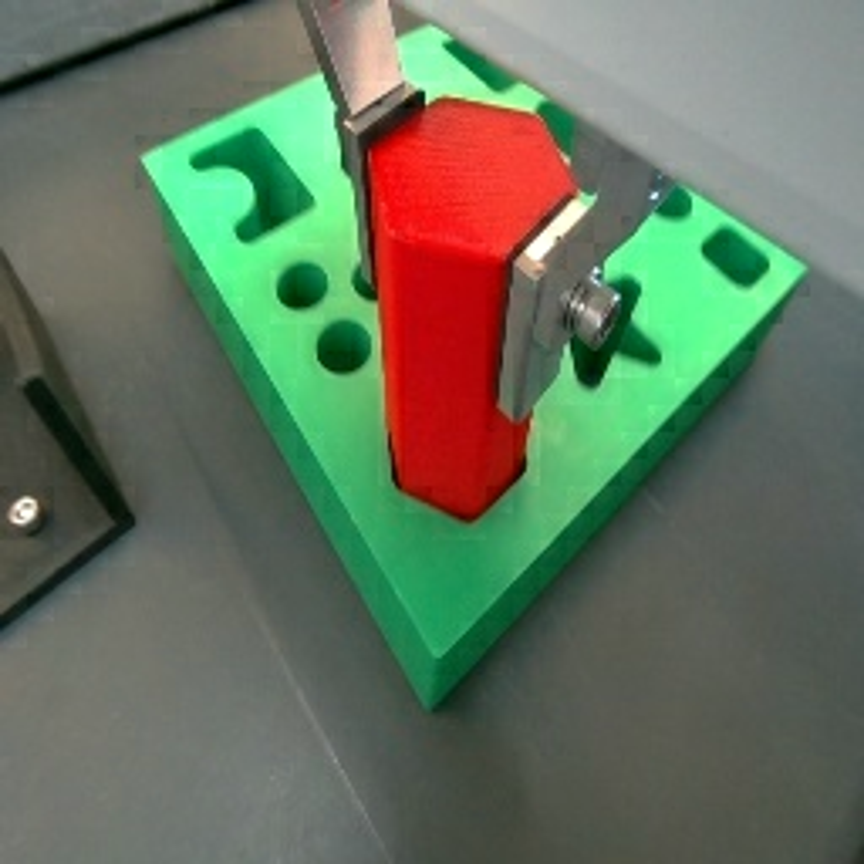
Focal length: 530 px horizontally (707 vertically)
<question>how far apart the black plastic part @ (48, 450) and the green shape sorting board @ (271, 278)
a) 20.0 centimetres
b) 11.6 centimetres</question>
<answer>b)</answer>
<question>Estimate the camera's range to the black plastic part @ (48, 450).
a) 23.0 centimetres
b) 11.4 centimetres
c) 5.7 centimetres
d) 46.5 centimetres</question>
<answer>a)</answer>
